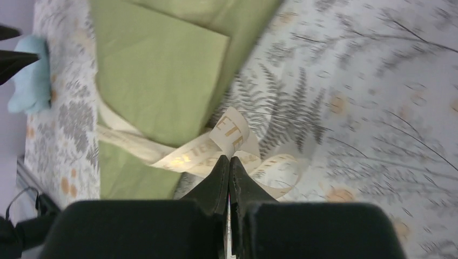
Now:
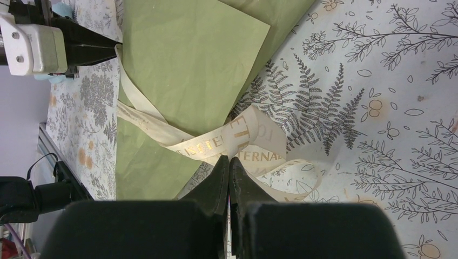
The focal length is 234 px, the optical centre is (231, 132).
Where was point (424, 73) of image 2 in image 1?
[373, 70]
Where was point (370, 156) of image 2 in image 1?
[338, 149]
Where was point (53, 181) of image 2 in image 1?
[35, 215]
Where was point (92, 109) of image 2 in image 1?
[72, 136]
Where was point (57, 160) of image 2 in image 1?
[38, 193]
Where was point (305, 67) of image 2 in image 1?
[272, 74]
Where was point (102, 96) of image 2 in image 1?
[82, 122]
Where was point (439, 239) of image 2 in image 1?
[406, 216]
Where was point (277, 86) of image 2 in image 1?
[248, 94]
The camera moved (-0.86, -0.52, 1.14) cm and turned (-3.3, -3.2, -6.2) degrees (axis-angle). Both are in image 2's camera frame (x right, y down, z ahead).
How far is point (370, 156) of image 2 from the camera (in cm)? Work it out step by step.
Match in image 1: (338, 149)
Lens distortion: small
With the camera's turn undone = (338, 149) rotated by (3.3, 3.2, 6.2) degrees = (352, 148)
Parallax in x = 352 - 370 = -18 px
Pixels from centre = 352 - 231 = 121 px
Depth = (focal length × move right - pixels from centre × move ahead) / parallax = (234 × (-0.86) - 121 × 1.14) / (-18) = (-201.24 - 137.94) / (-18) = -339.18 / (-18) = 18.8 cm
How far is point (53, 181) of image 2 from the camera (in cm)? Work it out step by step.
Match in image 1: (35, 215)
Lens distortion: small
With the camera's turn undone = (35, 215) rotated by (3.3, 3.2, 6.2) degrees = (53, 177)
Parallax in y = 177 - 181 = -4 px, too small to triangulate
Estimated depth ≈ 62.0 cm
